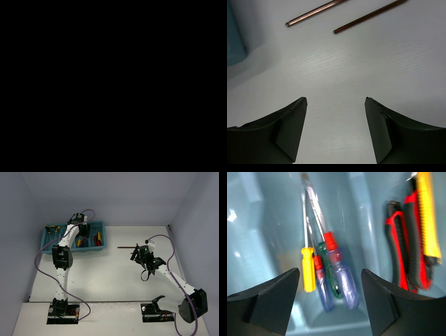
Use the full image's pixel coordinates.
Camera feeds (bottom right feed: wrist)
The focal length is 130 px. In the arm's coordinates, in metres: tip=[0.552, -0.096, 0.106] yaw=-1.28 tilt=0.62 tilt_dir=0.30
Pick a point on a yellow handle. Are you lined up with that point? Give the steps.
Yellow handle: pixel (308, 269)
Where the gripper would land, going straight down: (331, 260)
Gap right in the image ≈ -0.035 m
Gap up in the image ≈ -0.017 m
Image right, in the arm's axes = (cos(yaw), sin(yaw)) = (cos(-1.28), sin(-1.28)) = (0.287, -0.958)
Image up, in the arm's axes = (-sin(yaw), cos(yaw)) = (0.958, 0.287)
Move = gap right × image right + gap up × image up = -0.035 × (0.287, -0.958) + (-0.017) × (0.958, 0.287) = (-0.026, 0.029) m
New position = tip + move = (0.552, -0.096) + (-0.026, 0.029) = (0.526, -0.067) m
Distance to move = √((-0.026)² + 0.029²) = 0.039 m
Lined up (within 0.02 m)? 0.039 ≥ 0.02, so no
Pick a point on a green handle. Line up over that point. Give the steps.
Green handle: pixel (333, 285)
Where the gripper would land, going straight down: (331, 260)
Gap right in the image ≈ 0.003 m
Gap up in the image ≈ -0.043 m
Image right, in the arm's axes = (cos(yaw), sin(yaw)) = (cos(-1.28), sin(-1.28)) = (0.287, -0.958)
Image up, in the arm's axes = (-sin(yaw), cos(yaw)) = (0.958, 0.287)
Move = gap right × image right + gap up × image up = 0.003 × (0.287, -0.958) + (-0.043) × (0.958, 0.287) = (-0.040, -0.015) m
New position = tip + move = (0.552, -0.096) + (-0.040, -0.015) = (0.512, -0.111) m
Distance to move = √((-0.040)² + (-0.015)²) = 0.043 m
Lined up before the move (within 0.02 m)? 0.043 ≥ 0.02, so no
